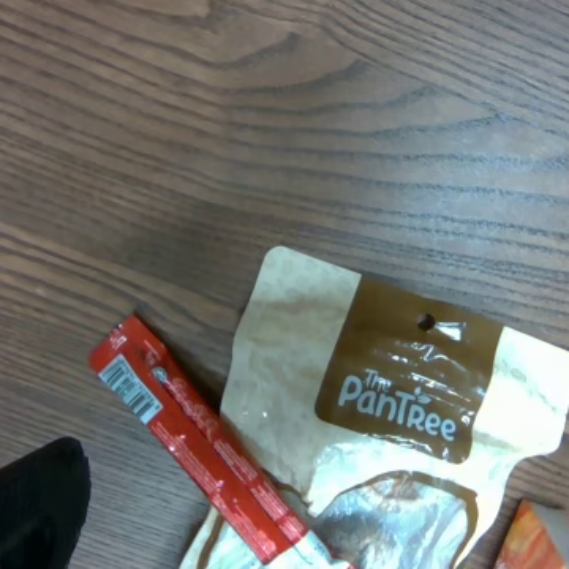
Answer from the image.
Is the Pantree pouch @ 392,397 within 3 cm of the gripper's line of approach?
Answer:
No.
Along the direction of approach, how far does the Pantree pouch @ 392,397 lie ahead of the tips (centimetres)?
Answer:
10.6 cm.
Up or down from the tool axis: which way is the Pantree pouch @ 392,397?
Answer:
Down.
